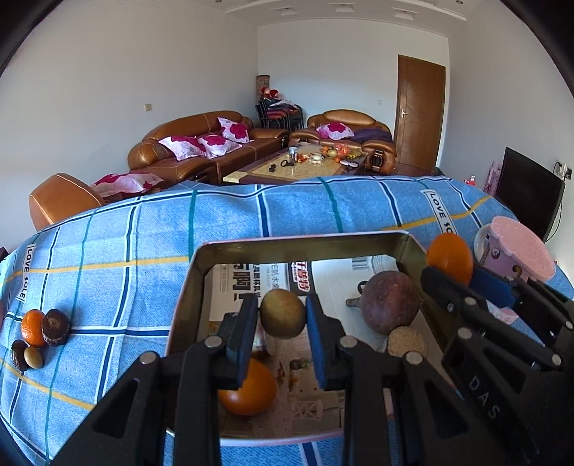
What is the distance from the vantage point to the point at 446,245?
4.42 inches

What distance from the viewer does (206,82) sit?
8.010ft

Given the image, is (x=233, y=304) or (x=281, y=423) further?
(x=233, y=304)

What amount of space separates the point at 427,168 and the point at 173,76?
4.431m

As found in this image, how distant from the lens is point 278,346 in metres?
0.155

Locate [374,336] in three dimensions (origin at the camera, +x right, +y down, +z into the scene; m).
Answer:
(0.076, 0.073, 0.155)

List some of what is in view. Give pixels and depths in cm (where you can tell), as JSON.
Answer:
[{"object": "blue plaid cloth", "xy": [143, 244], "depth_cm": 20.8}, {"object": "small olive-brown fruit", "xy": [282, 314], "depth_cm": 10.5}, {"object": "large reddish-brown round fruit", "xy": [389, 303], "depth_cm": 13.3}, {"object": "cluttered coffee table", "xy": [308, 163], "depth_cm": 158.8}, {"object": "dark brown wrinkled fruit", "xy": [55, 326]}]

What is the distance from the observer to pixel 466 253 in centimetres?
10.6

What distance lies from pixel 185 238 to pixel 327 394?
195 millimetres

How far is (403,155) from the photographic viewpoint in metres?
3.370

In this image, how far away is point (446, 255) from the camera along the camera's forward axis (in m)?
0.110

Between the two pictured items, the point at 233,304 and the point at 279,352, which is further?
the point at 233,304

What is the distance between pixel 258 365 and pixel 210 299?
0.089 meters

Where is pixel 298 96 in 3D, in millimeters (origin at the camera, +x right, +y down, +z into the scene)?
(333, -2789, 3429)

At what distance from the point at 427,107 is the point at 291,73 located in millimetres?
2588

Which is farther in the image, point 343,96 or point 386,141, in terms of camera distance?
point 343,96

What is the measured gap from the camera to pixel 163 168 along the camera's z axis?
163.7 centimetres

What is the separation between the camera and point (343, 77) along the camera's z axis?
9.675 ft
